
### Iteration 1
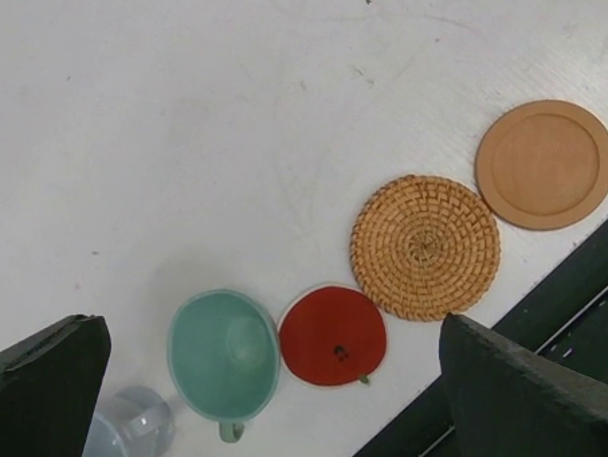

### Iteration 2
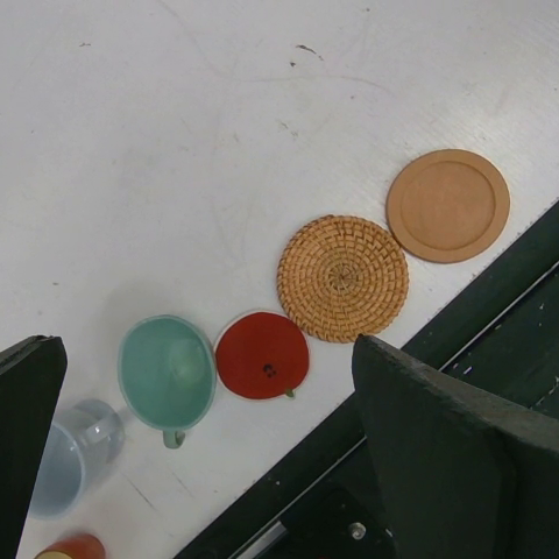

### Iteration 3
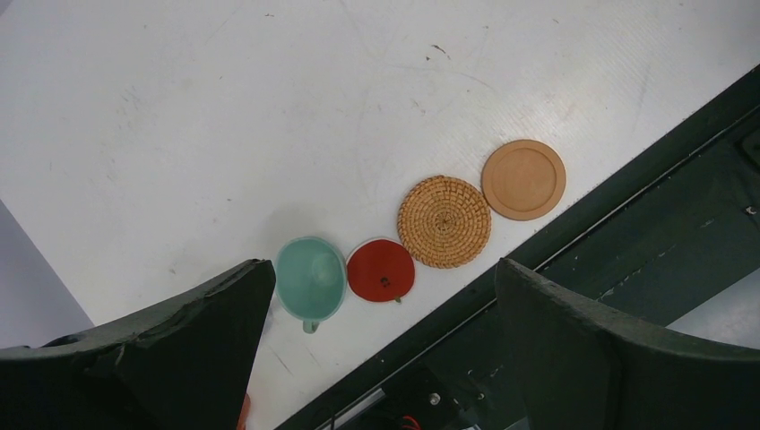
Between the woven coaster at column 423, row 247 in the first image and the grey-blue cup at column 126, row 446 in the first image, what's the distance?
25.3 centimeters
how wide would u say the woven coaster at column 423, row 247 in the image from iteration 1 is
10.7 centimeters
